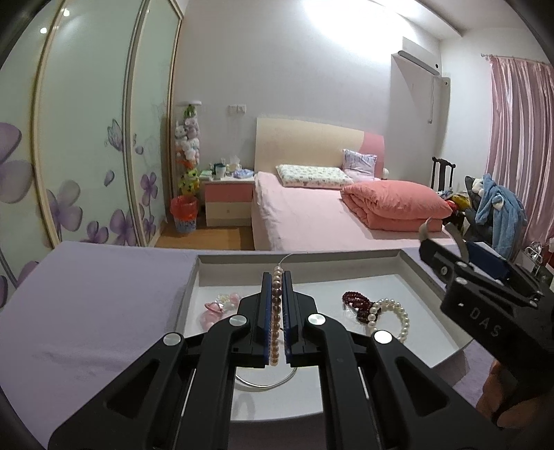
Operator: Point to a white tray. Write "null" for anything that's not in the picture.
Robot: (x=426, y=279)
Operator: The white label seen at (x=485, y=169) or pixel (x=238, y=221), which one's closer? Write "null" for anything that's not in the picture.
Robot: null
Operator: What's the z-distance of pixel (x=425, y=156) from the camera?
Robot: about 2.35 metres
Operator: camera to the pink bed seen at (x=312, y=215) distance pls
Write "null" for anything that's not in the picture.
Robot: about 1.27 metres
